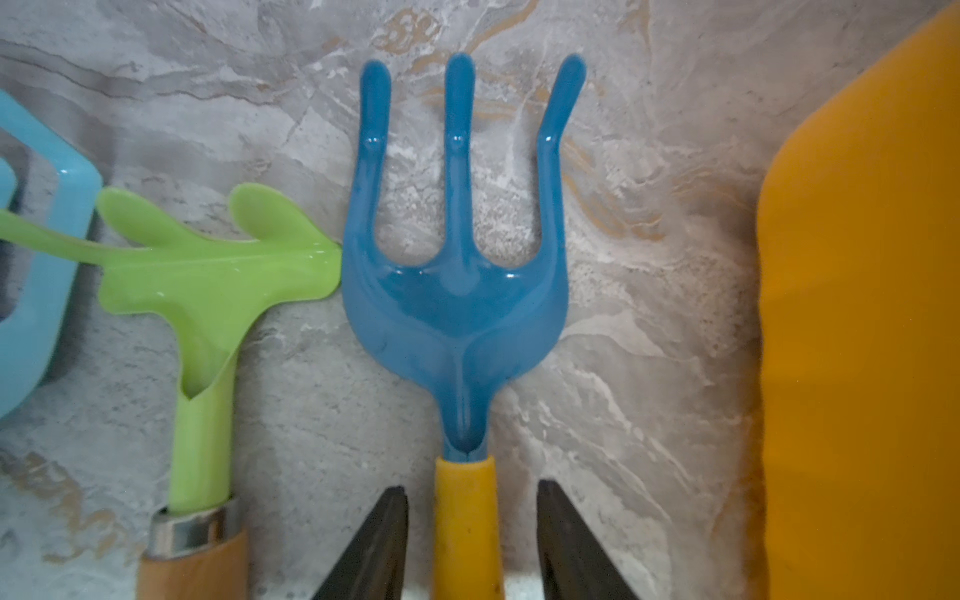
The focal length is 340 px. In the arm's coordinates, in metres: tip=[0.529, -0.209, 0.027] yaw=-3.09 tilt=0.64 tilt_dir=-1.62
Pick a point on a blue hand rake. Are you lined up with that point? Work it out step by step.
Blue hand rake: at (458, 291)
Spot straight below the gripper: (473, 495)
Error right in the picture: about -0.004 m
Error up in the picture: about 0.055 m
Picture right, in the arm's axes = (cos(yaw), sin(yaw)) = (cos(-3.09), sin(-3.09)) = (-0.999, -0.052)
Picture up, in the arm's axes = (-sin(yaw), cos(yaw)) = (0.052, -0.999)
Move = error right * picture right + error up * picture up = -0.004 * (-0.999, -0.052) + 0.055 * (0.052, -0.999) = (0.007, -0.055) m
Target = tip + move = (0.529, -0.209) + (0.007, -0.055) = (0.536, -0.264) m
Distance to move = sqrt(0.007^2 + (-0.055)^2) = 0.055 m
Lined up (within 0.02 m)? 0.055 >= 0.02, so no
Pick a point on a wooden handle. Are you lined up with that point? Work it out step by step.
Wooden handle: at (193, 574)
Spot straight below the gripper: (473, 495)
Error right in the picture: about -0.068 m
Error up in the picture: about -0.013 m
Picture right, in the arm's axes = (cos(yaw), sin(yaw)) = (cos(-3.09), sin(-3.09)) = (-0.999, -0.052)
Picture up, in the arm's axes = (-sin(yaw), cos(yaw)) = (0.052, -0.999)
Move = error right * picture right + error up * picture up = -0.068 * (-0.999, -0.052) + (-0.013) * (0.052, -0.999) = (0.067, 0.017) m
Target = tip + move = (0.529, -0.209) + (0.067, 0.017) = (0.596, -0.192) m
Distance to move = sqrt(0.067^2 + 0.017^2) = 0.069 m
Lined up (within 0.02 m)? 0.069 >= 0.02, so no
